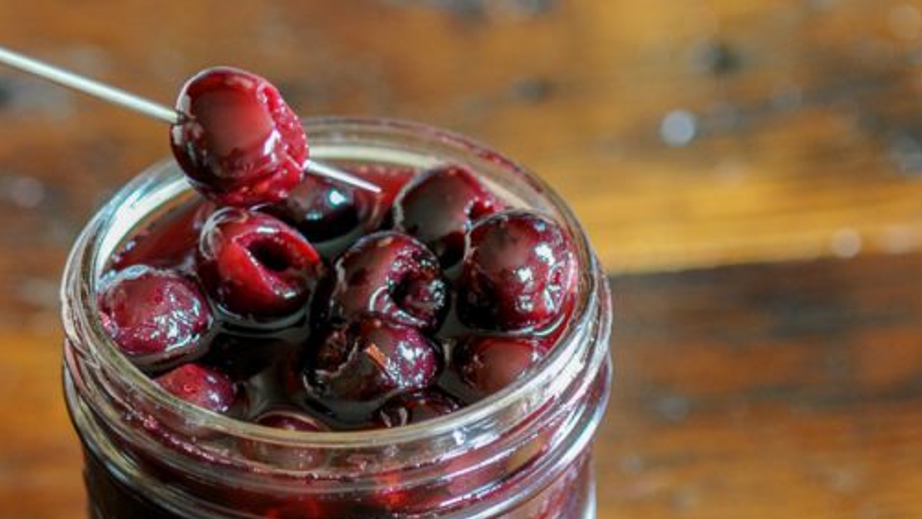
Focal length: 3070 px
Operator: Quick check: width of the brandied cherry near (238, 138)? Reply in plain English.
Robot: Close to 2.3 cm.
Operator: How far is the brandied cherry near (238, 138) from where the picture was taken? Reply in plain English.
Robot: Estimated at 46.1 cm.
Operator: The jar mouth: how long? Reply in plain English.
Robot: It comes to about 8.5 cm.
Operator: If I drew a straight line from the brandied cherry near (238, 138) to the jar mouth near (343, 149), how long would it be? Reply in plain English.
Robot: approx 4.7 cm
